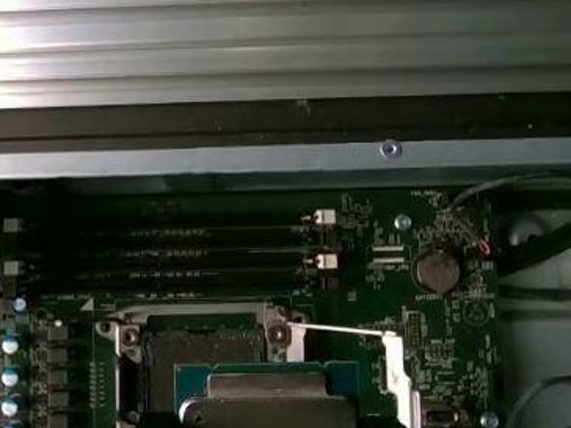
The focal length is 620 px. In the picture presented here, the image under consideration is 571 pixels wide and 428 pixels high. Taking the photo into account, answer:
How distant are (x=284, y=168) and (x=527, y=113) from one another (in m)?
0.063

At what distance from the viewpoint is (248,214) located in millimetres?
306

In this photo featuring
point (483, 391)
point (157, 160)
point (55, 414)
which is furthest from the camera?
point (483, 391)

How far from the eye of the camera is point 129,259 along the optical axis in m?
0.300

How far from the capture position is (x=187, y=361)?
11.70 inches

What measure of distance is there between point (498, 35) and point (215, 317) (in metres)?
0.217

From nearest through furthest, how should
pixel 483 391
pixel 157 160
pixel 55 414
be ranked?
pixel 157 160, pixel 55 414, pixel 483 391

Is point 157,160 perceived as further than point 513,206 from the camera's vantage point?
No

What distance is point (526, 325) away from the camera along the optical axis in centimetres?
32.7

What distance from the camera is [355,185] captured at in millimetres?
306

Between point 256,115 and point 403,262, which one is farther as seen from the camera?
point 403,262

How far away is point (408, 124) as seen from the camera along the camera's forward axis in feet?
0.528

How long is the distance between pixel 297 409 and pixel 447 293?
0.188 metres

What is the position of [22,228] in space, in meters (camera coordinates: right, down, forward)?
(-0.126, 0.007, 0.287)

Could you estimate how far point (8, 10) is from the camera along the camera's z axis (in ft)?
1.076

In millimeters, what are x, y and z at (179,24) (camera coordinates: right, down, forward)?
(-59, -105, 335)

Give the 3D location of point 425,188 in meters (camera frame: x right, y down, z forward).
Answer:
(0.068, -0.013, 0.314)

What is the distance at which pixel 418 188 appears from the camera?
31.4 centimetres

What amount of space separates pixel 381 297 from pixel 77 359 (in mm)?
151

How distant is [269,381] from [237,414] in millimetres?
12

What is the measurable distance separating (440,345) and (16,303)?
0.670ft

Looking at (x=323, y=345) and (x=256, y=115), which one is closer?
(x=256, y=115)

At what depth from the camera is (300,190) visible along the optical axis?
307 mm
